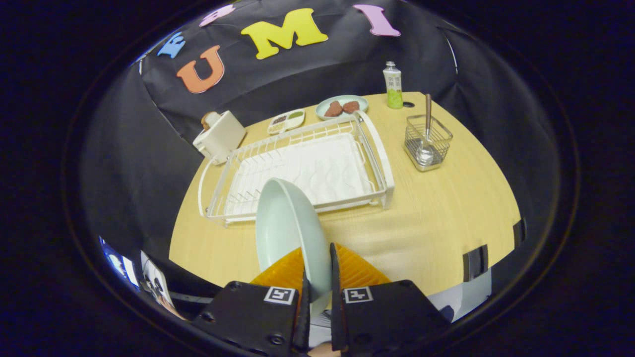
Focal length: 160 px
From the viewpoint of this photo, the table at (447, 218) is 22.4 centimetres away.
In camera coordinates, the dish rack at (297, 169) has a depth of 40.2 centimetres.
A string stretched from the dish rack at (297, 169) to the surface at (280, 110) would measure 54.1 centimetres.
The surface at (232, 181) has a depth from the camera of 44.3 centimetres.
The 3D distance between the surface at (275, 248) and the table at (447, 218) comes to 31.1 centimetres.
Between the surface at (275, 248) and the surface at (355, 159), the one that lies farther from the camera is the surface at (355, 159).
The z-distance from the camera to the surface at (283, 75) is 56.6 centimetres.
